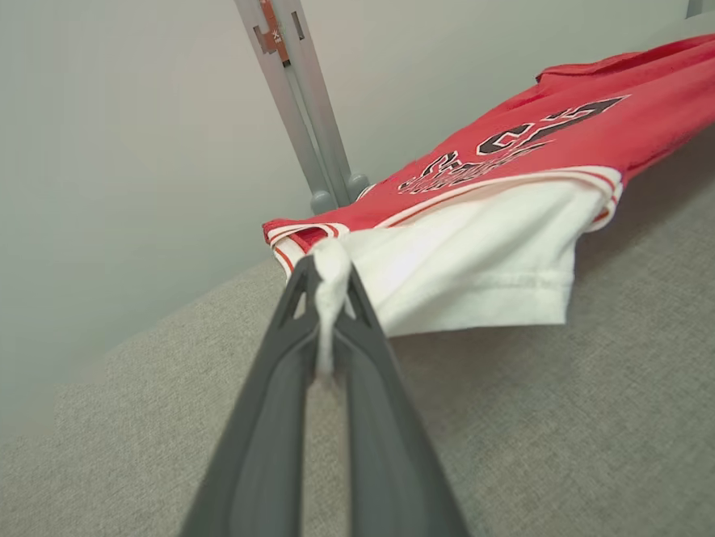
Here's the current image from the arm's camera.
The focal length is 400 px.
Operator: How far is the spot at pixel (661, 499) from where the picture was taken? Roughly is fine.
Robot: Maybe 16 cm.
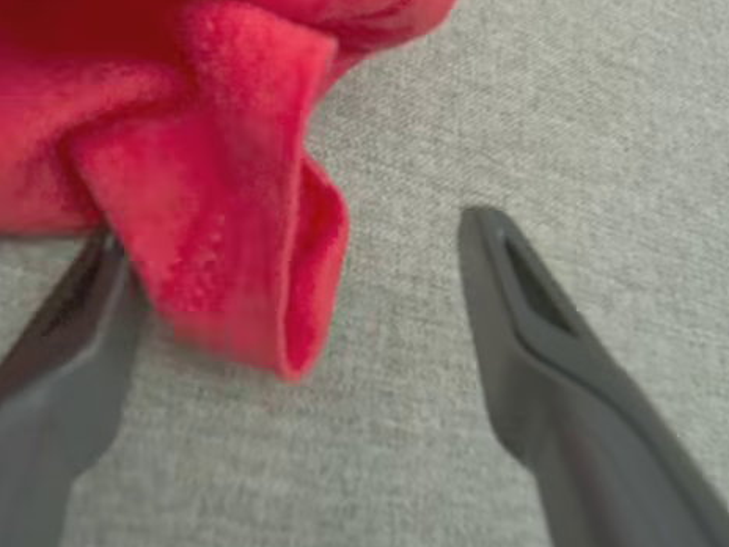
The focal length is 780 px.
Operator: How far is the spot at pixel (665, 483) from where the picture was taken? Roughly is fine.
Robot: Maybe 7 cm.
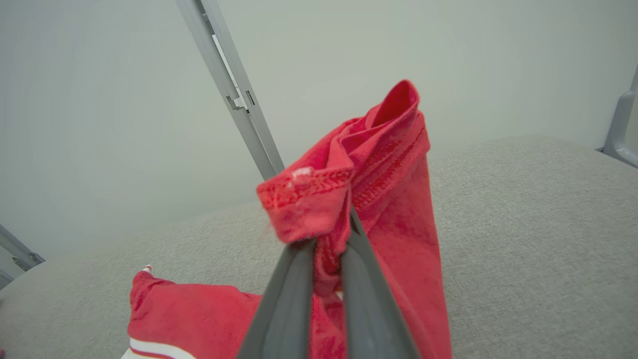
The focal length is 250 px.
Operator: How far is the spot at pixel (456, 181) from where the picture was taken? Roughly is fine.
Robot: Maybe 32 cm.
